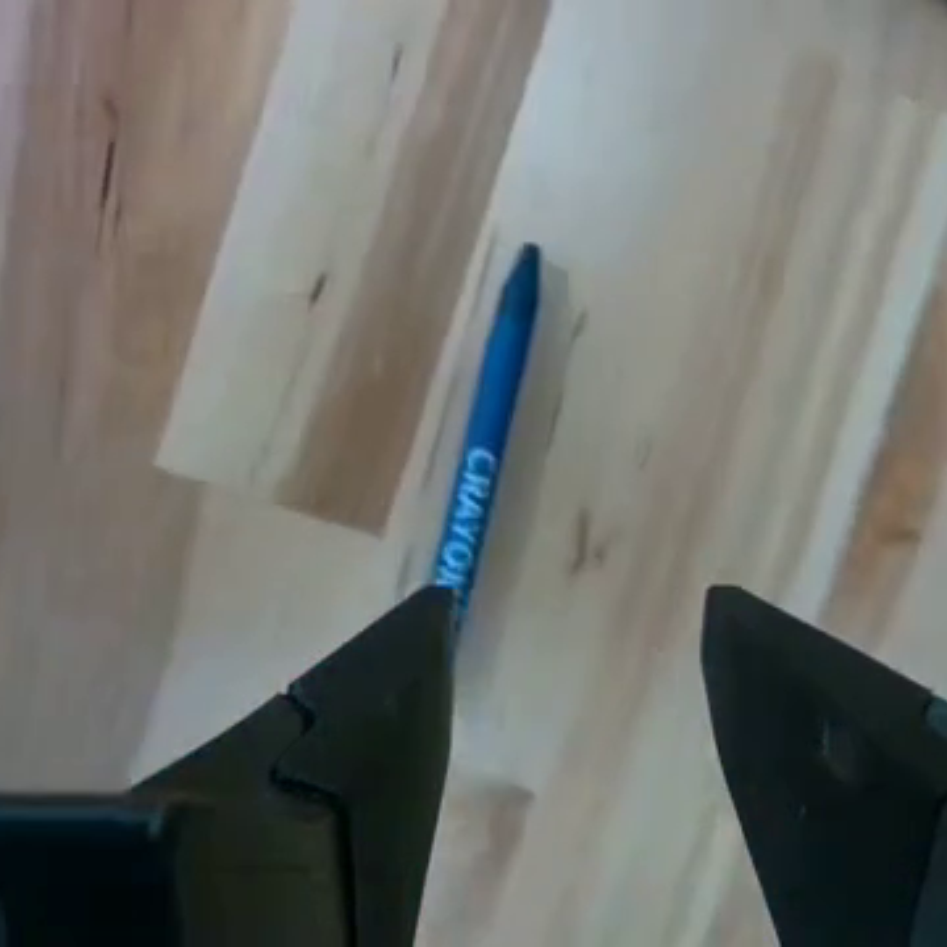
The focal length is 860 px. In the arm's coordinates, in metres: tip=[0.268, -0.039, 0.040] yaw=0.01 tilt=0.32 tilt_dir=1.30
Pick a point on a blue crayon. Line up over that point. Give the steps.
Blue crayon: at (477, 461)
Going straight down, the gripper lands at: (544, 567)
Offset right in the image: about -0.013 m
Offset up in the image: about 0.020 m
Image right, in the arm's axes = (cos(yaw), sin(yaw)) = (cos(0.01), sin(0.01)) = (1.000, 0.010)
Image up, in the arm's axes = (-sin(yaw), cos(yaw)) = (-0.010, 1.000)
Move = offset right * image right + offset up * image up = -0.013 * (1.000, 0.010) + 0.020 * (-0.010, 1.000) = (-0.013, 0.020) m
Target = tip + move = (0.268, -0.039) + (-0.013, 0.020) = (0.255, -0.019) m
Length of the move = sqrt((-0.013)^2 + 0.020^2) = 0.024 m
Lined up already (within 0.02 m)? 0.024 >= 0.02, so no
